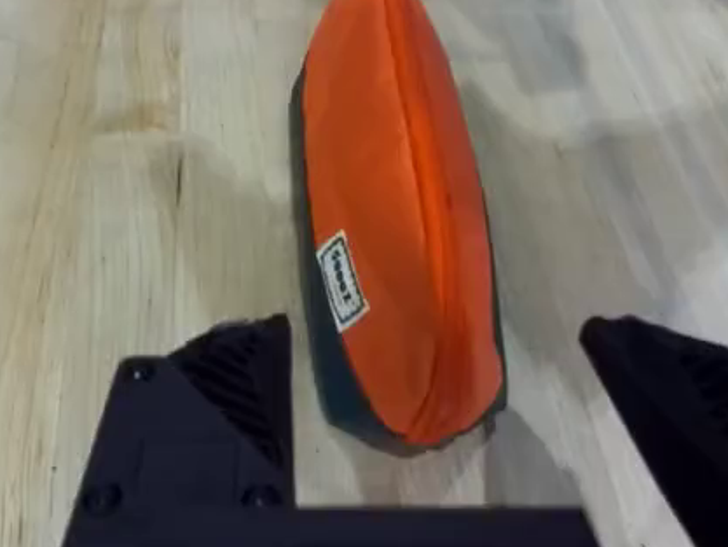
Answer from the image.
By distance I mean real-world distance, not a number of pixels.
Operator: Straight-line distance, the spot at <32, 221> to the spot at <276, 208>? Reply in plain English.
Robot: roughly 4.7 in
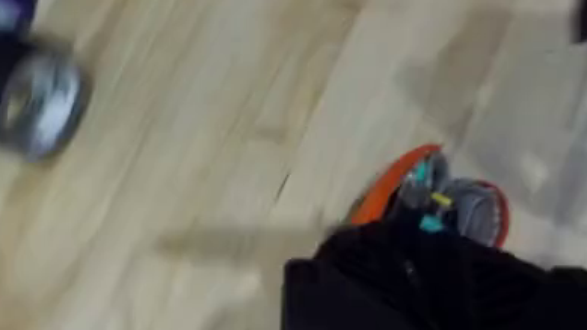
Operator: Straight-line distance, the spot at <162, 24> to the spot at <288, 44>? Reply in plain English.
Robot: roughly 4.9 in
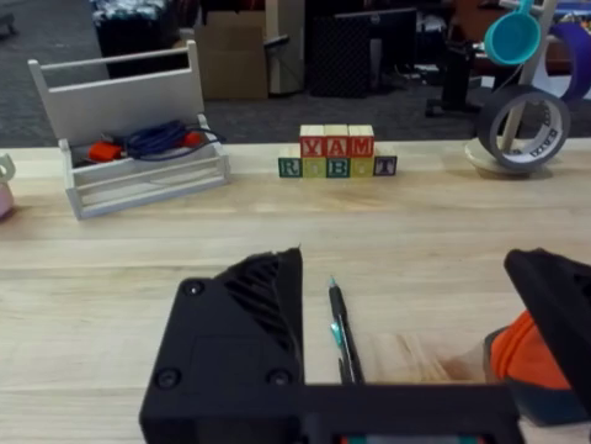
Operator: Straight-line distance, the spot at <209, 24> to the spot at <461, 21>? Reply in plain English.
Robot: roughly 64.0 in
